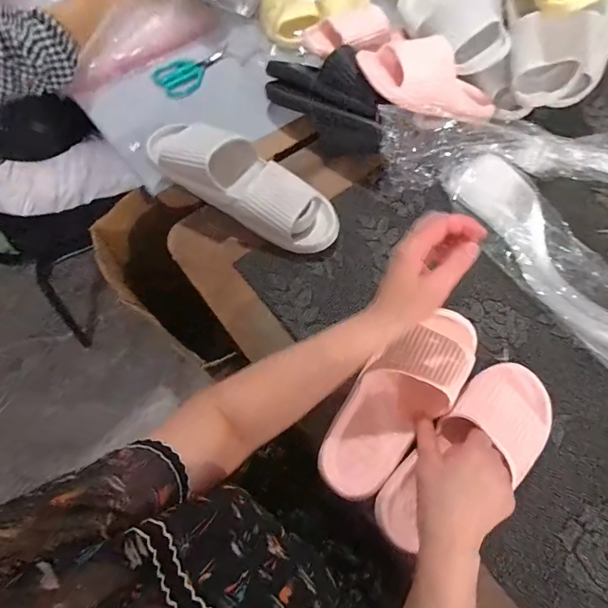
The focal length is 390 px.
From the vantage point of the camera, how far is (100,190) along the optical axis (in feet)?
2.881

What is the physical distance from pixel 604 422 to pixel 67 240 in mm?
1048

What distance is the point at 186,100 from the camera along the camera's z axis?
718mm

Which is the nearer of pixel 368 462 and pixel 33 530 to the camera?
pixel 33 530

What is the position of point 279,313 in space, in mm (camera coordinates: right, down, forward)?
(-33, 13, 534)

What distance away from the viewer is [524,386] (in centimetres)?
46.9

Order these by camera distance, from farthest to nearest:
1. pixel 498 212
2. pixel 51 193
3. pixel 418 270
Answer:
pixel 51 193 → pixel 498 212 → pixel 418 270

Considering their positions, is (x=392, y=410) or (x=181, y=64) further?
(x=181, y=64)

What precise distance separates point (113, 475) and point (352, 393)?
27.2cm

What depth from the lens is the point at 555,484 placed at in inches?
18.22

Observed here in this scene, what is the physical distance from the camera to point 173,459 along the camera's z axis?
31.9 cm

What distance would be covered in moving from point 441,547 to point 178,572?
0.810 ft

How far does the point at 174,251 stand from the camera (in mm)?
568

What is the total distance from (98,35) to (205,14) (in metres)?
0.195

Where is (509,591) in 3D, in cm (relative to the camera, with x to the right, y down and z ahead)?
(22.3, 31.2, 42.3)

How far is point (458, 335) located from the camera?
0.503 m

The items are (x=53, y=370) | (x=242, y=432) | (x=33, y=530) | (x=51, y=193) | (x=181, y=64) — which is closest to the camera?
(x=33, y=530)

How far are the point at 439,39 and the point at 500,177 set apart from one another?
0.220m

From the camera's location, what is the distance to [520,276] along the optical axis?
1.832ft

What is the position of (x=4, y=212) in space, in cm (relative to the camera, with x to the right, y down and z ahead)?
(-64.2, -19.7, 83.7)

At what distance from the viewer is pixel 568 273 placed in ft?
1.803

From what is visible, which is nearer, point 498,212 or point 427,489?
point 427,489

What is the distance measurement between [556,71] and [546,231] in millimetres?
268
